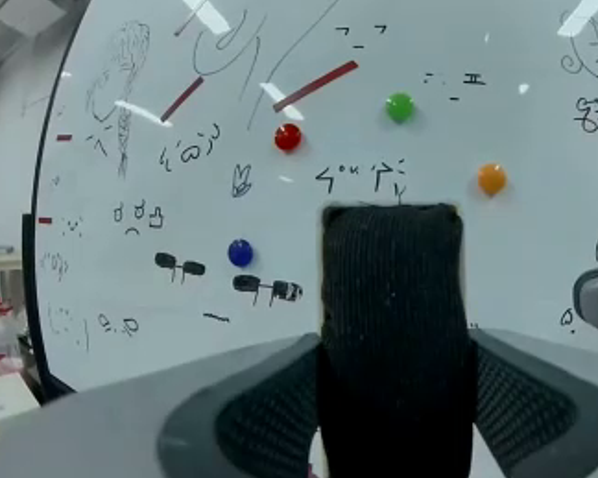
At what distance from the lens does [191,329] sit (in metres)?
0.36

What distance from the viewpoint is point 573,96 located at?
7.13 inches

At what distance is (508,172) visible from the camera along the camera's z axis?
8.60 inches

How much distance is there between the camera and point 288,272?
30.7cm

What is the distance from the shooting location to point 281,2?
303 mm

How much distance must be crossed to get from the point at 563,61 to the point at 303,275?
39.2 centimetres

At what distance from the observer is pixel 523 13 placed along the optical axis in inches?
7.56

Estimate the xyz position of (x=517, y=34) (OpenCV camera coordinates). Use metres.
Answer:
(0.236, -0.238, 0.199)

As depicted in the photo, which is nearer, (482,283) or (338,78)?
(482,283)

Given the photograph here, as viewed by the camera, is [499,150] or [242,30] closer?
[499,150]

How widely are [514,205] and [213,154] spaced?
345 mm

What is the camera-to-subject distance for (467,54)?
22.4cm

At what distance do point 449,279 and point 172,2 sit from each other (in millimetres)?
562

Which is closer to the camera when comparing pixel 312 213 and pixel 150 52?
pixel 312 213

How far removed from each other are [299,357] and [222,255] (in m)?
0.27

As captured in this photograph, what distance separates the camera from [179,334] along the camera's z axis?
0.37m

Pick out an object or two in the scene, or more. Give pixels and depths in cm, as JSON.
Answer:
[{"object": "eraser", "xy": [390, 347], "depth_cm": 8.0}]

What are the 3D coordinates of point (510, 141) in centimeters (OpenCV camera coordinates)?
(21.0, -9.8, 21.5)
